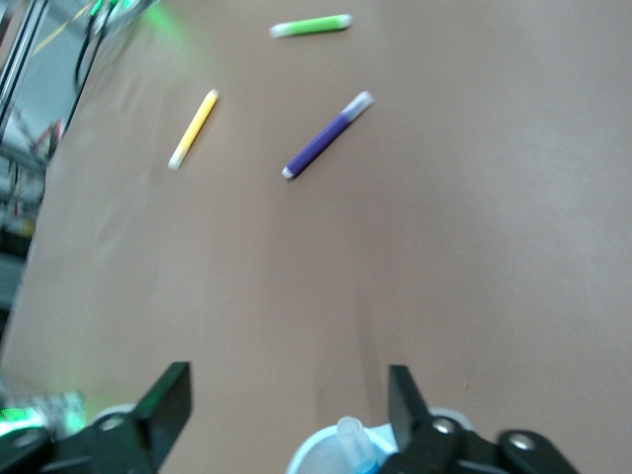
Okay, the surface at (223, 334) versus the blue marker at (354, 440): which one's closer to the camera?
The blue marker at (354, 440).
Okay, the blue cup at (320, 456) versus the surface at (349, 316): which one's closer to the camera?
The blue cup at (320, 456).
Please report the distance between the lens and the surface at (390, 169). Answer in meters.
About 0.385 meters.
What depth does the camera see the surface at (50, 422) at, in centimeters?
About 50.8 centimeters.
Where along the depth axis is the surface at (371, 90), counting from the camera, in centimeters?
About 43.2 centimeters.
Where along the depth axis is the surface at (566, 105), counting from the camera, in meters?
About 0.319 meters.
